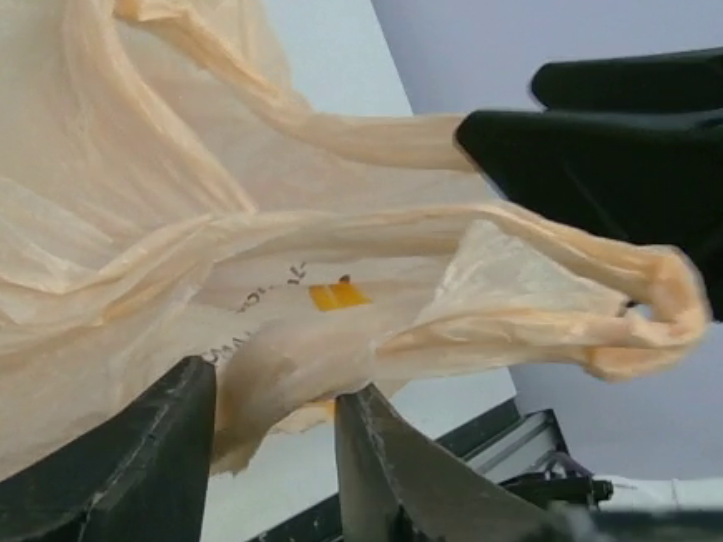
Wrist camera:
The distance between the lens and pixel (356, 374) is 5.3 inches.
The distance between the lens and pixel (560, 183) is 9.1 inches.
The distance between the lens and pixel (172, 411) is 4.2 inches.
The distance between the lens and pixel (634, 72) is 10.8 inches.
